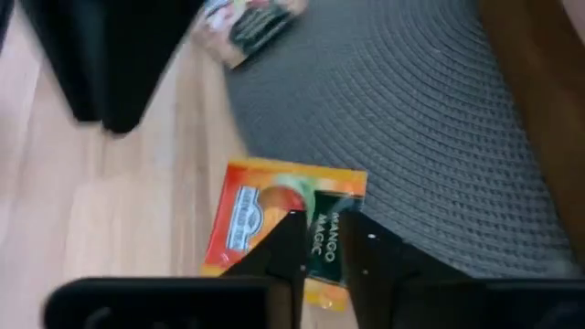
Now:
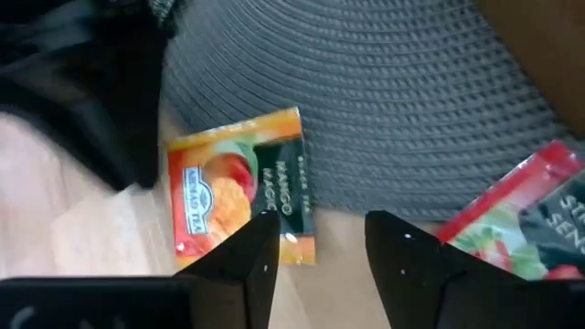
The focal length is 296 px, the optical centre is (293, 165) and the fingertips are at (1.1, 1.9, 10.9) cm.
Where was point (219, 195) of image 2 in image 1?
[270, 222]
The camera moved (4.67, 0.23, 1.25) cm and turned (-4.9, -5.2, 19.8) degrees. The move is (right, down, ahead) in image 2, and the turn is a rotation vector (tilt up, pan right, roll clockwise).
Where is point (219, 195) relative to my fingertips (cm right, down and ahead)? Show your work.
Same point in image 1: (270, 222)
Lens distortion: small
With the camera's turn undone = (270, 222) rotated by (4.9, 5.2, -19.8) degrees = (313, 196)
Shift in x = 313 − 219 = 94 px
Pixels from centre = 313 − 293 = 20 px
Depth = (focal length × move right − pixels from centre × move ahead) ÷ shift = (296 × 4.67 − 20 × 1.25) ÷ 94 = (1382.32 − 25) ÷ 94 = 1357.32 ÷ 94 = 14.4 cm
Right of the camera = (x − centre x) × depth ÷ focal length = (219 − 293) × 14.4 ÷ 296 = -3.6 cm
Down from the camera = (y − centre y) × depth ÷ focal length = (195 − 165) × 14.4 ÷ 296 = 1.5 cm
Offset = (right, down, depth) − fingertips = (-3.6, 1.5, 14.4) − (1.1, 1.9, 10.9) = (-4.7, -0.4, 3.5) cm
Between the fingers? no
